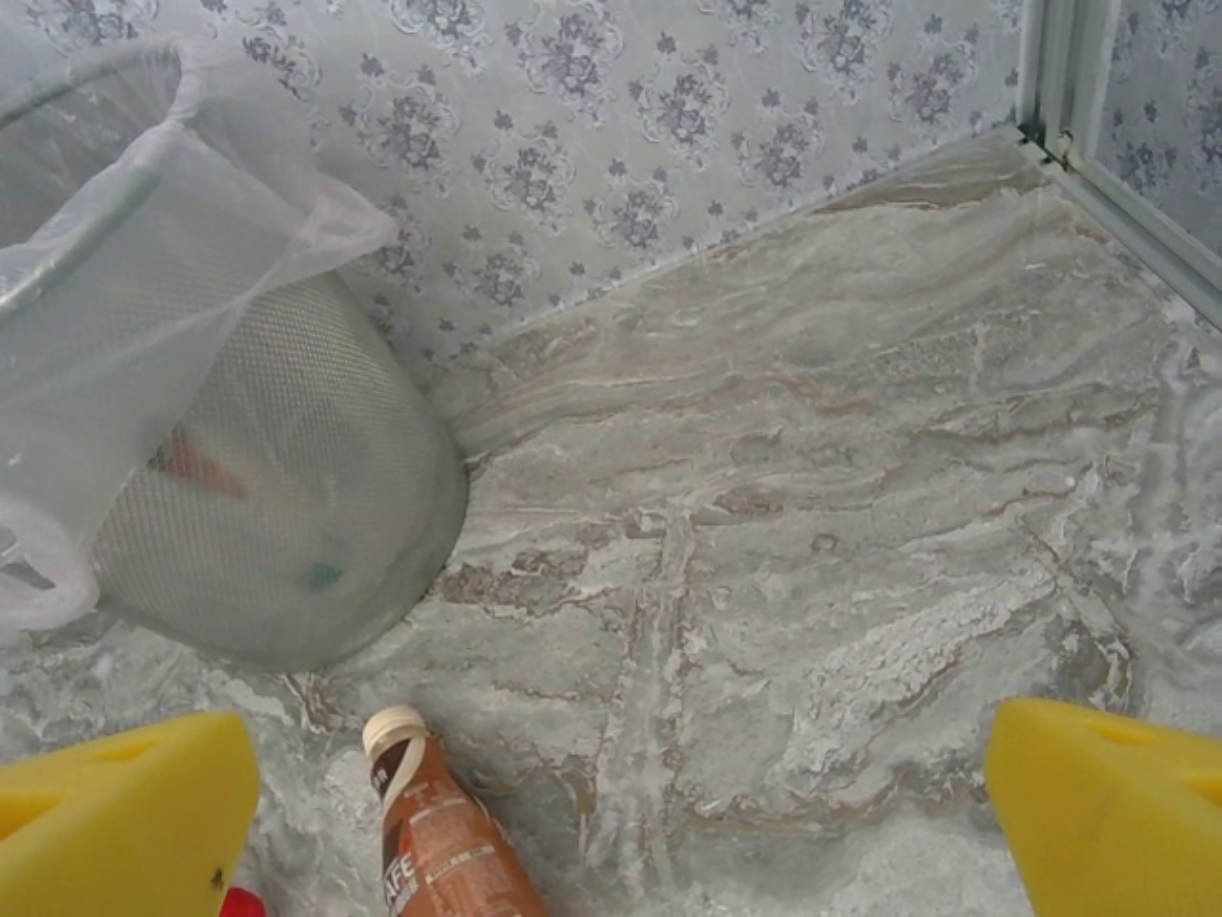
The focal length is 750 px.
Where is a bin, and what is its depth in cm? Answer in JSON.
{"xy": [231, 461], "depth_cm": 35.3}
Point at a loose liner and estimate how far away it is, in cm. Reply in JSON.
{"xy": [212, 213], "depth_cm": 29.9}
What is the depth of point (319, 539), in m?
0.410
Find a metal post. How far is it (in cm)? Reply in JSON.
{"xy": [1064, 79], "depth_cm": 51.7}
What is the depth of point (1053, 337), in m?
0.420
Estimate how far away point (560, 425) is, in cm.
51.6
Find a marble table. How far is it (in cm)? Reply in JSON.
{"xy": [821, 497], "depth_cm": 41.4}
